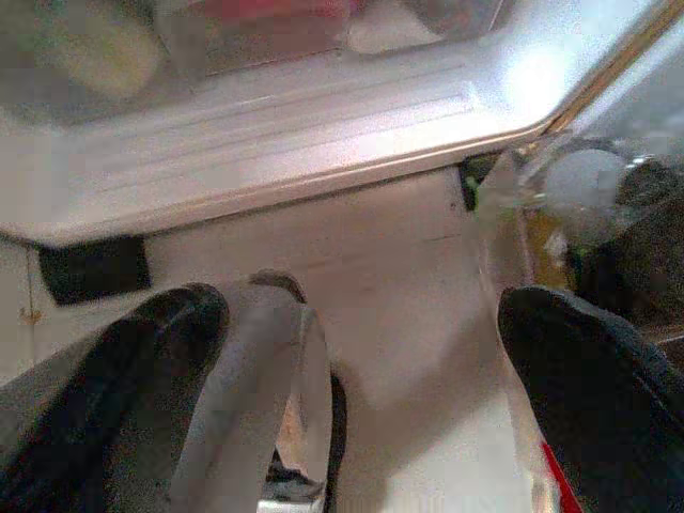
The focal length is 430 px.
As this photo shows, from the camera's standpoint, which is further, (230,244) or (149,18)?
(230,244)

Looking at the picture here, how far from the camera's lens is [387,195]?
55.0cm

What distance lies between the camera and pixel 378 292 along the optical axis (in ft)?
1.824

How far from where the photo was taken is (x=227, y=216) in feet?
1.772

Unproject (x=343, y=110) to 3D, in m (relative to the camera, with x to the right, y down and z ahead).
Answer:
(0.001, -0.151, 0.462)

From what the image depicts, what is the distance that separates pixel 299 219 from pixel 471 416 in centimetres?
33.4

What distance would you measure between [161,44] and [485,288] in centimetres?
46.3

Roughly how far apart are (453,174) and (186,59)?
13.23 inches

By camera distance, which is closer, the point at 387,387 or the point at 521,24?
the point at 521,24

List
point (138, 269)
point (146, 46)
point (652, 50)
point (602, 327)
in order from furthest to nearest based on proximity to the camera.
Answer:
point (138, 269) → point (146, 46) → point (652, 50) → point (602, 327)

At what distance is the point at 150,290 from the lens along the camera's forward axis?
0.534 metres

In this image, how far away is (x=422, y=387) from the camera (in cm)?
55.4

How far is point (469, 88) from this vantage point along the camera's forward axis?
0.462 m

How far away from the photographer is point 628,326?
0.235ft

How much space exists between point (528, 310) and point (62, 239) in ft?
1.738

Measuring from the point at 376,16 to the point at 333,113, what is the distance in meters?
0.107

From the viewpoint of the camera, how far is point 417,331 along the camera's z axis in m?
0.559

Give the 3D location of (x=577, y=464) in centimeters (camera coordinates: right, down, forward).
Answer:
(4.1, 3.7, 7.5)

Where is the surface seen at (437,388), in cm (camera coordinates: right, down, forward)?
(12.2, 17.5, 55.4)

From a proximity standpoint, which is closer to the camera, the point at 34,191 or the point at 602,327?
the point at 602,327

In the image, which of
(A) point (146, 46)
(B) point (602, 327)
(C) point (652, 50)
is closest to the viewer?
(B) point (602, 327)

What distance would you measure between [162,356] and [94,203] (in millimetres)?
471

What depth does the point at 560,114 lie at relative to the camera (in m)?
0.466
